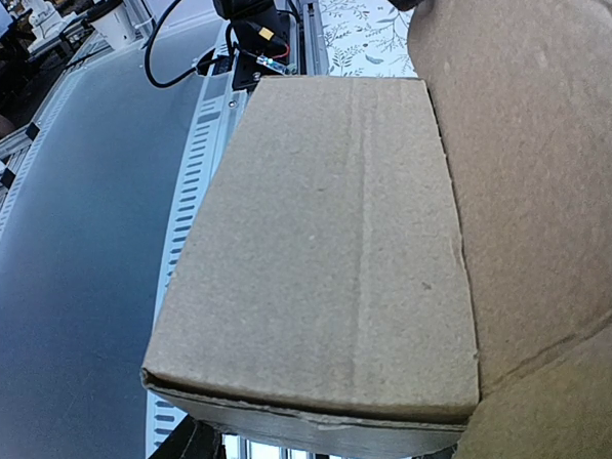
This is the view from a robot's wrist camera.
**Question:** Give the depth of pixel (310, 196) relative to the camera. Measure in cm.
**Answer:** 7.5 cm

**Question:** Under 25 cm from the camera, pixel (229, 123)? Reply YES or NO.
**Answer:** NO

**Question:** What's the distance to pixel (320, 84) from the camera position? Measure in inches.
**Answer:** 4.2 in

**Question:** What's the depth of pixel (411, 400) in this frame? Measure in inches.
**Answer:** 1.9 in

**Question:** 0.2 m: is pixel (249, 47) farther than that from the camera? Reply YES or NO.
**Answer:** YES

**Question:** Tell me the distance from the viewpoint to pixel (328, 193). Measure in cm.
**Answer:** 7.5 cm

